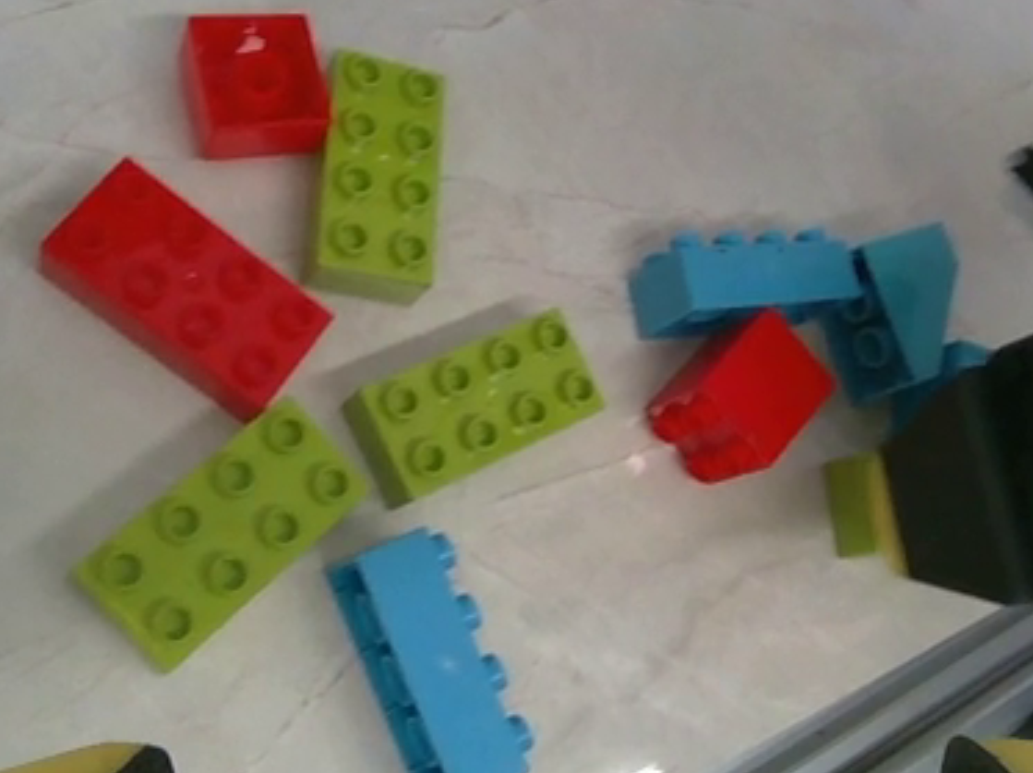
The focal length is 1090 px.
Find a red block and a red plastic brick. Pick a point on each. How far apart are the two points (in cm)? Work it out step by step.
Red block: at (206, 303), depth ≈ 26.2 cm
Red plastic brick: at (253, 81), depth ≈ 27.7 cm
Difference in the image plane ≈ 5.8 cm
Depth difference = 27.7 − 26.2 = 1.5 cm
Straight-line distance = √(difference in the image plane² + depth difference²) = √(5.8² + 1.5²) = 6.0 cm
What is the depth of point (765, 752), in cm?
32.0
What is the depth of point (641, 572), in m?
0.316
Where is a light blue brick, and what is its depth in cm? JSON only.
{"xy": [463, 746], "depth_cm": 24.9}
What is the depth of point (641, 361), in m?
0.333
